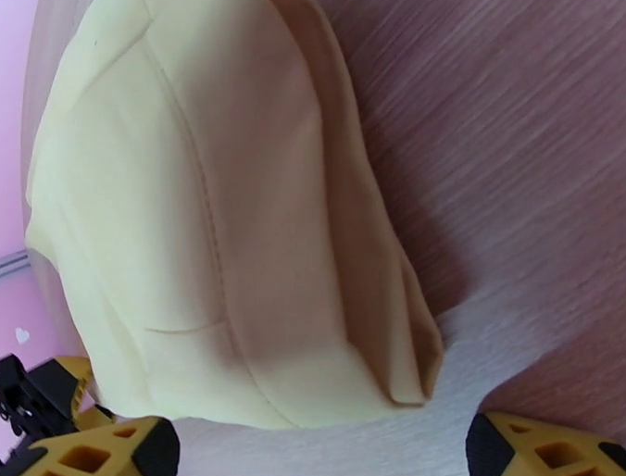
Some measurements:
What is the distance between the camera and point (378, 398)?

Approximately 0.086 meters.

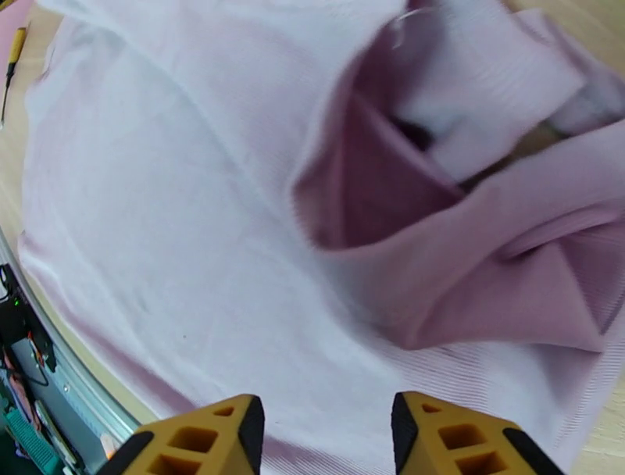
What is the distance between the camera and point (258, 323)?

Approximately 0.149 meters.

